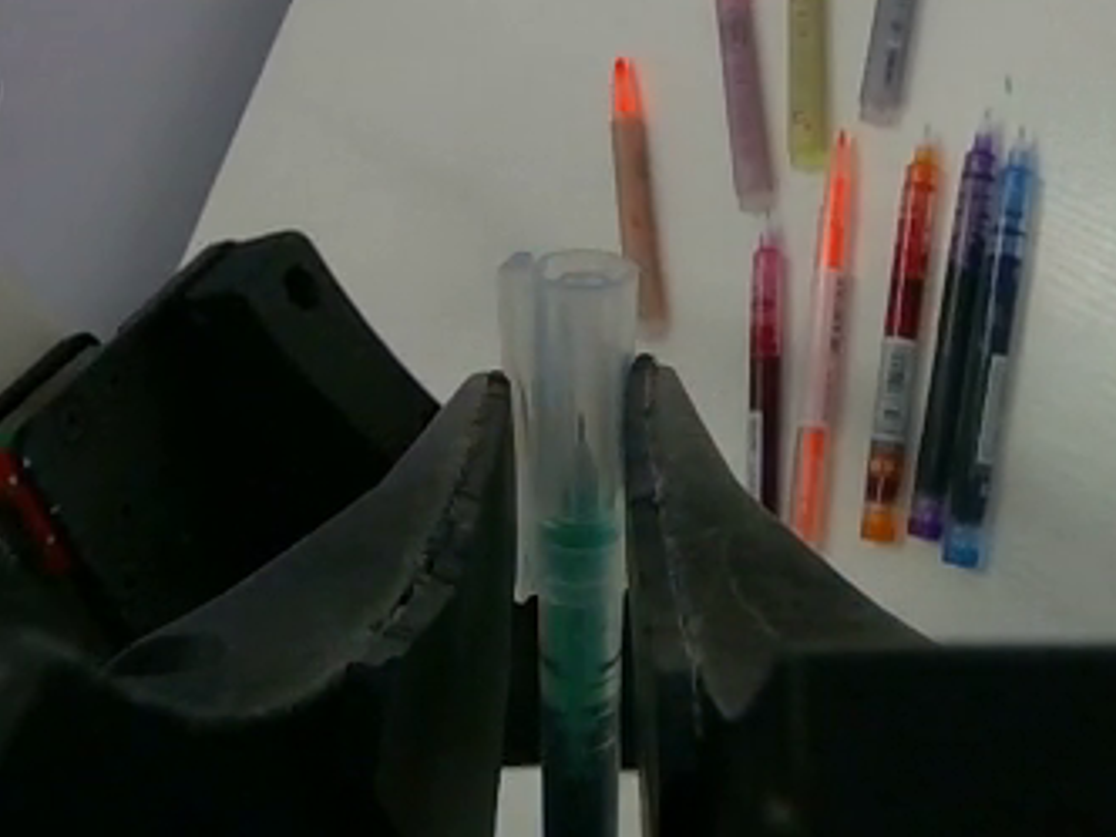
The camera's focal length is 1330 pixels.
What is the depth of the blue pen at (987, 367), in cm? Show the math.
True size ≈ 11.7 cm
Edge pixels: (961, 566), (1017, 143)
Apparent size = √((1017 − 961)² + (566 − 143)²) = 427 px
Depth = focal length × true size ÷ apparent size = 1330 × 11.7 ÷ 427 = 36.4 cm
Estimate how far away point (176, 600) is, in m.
0.185
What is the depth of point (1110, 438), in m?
0.336
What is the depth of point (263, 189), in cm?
62.6
